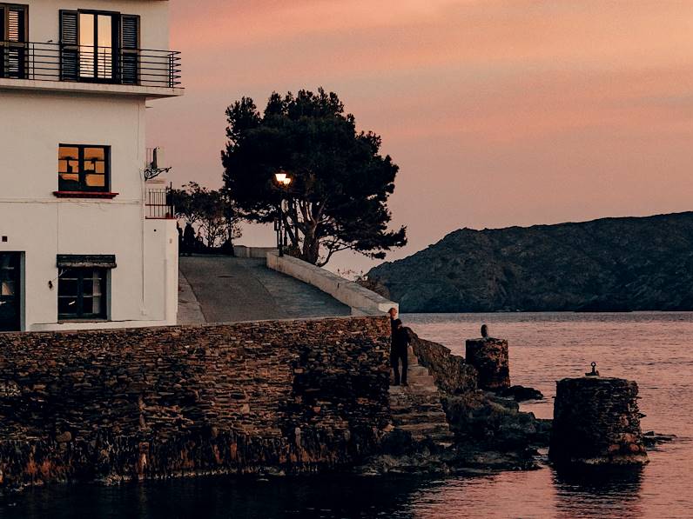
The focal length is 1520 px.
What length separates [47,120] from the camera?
134ft

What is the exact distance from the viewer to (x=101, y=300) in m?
41.6

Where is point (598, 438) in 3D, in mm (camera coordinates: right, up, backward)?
(6382, -4542, -38552)

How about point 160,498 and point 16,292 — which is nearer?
point 160,498

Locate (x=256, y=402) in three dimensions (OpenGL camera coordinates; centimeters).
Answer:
(-219, -350, -3698)

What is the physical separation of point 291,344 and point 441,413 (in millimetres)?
4523

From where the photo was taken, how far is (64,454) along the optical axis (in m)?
35.1

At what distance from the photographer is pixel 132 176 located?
41.8 metres

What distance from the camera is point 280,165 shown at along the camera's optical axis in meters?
73.5

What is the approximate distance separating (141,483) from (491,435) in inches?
440

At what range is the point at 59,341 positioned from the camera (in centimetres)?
3507

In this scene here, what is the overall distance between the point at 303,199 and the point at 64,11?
32196 mm

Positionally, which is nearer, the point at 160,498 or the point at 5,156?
the point at 160,498

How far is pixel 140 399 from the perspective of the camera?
117ft

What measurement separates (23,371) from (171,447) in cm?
395

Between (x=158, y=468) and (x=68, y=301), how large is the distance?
23.5ft

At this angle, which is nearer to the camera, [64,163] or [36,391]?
[36,391]

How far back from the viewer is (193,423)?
119 feet

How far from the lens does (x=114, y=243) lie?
41.6 metres

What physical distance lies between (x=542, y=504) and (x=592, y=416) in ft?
14.2

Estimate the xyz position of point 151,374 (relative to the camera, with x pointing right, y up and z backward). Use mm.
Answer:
(-4604, -2719, -35933)
